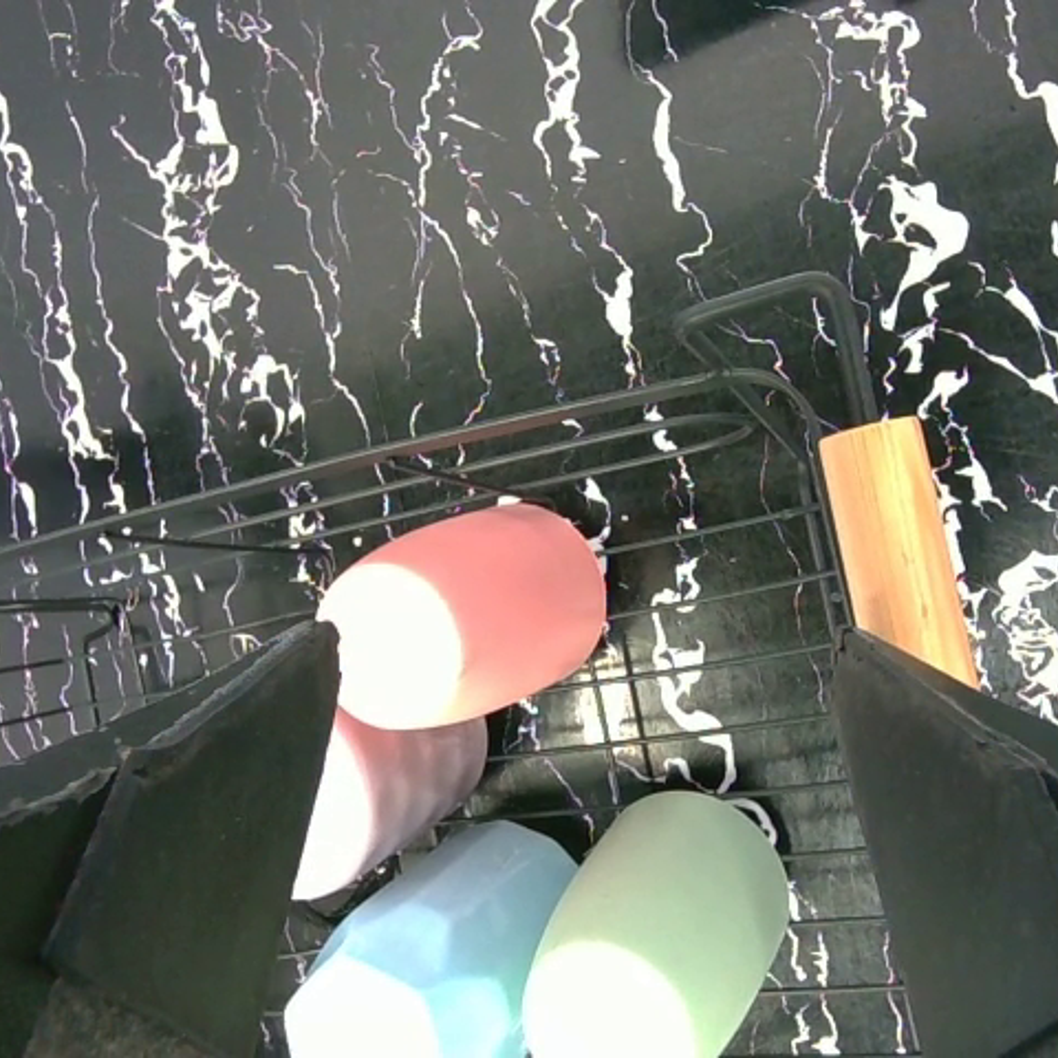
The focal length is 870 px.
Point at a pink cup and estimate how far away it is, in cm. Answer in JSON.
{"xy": [479, 607], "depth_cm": 26.7}
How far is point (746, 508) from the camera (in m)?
0.356
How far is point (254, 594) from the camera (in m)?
0.442
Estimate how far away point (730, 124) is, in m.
0.353
